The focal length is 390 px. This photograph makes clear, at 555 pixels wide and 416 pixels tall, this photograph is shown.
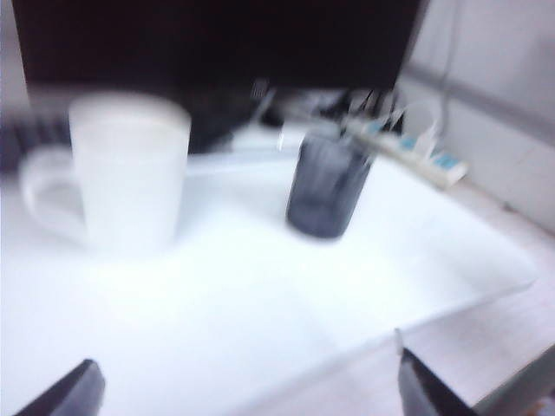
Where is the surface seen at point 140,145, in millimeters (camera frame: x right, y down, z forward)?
(-128, -56, 348)

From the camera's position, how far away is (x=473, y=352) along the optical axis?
40.5 centimetres

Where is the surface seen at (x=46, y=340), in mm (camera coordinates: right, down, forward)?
(-159, 88, 264)

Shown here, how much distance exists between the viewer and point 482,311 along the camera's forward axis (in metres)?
0.460

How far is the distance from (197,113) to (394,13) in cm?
32.6

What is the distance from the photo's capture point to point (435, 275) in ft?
1.390

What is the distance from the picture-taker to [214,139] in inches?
21.39

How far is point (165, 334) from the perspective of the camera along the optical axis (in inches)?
11.37

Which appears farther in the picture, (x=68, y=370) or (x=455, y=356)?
(x=455, y=356)

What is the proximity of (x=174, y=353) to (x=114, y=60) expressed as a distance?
31.9 centimetres

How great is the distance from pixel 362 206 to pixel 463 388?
0.231 meters

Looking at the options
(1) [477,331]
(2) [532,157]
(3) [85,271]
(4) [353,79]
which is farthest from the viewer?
(2) [532,157]

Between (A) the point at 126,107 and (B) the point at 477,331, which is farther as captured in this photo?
(B) the point at 477,331

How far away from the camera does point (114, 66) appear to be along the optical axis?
1.410 ft

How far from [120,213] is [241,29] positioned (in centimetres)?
29.3

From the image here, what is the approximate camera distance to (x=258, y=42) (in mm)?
503

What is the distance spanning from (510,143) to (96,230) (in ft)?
2.298

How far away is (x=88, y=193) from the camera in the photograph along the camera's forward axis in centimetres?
29.9

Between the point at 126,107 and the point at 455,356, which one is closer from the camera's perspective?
the point at 126,107

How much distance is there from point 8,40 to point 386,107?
0.689 m

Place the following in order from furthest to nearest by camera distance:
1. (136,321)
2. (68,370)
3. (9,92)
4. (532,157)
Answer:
(532,157) > (9,92) > (136,321) > (68,370)

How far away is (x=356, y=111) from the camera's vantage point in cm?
86.5

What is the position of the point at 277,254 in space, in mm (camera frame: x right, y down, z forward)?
(-7, 46, 394)
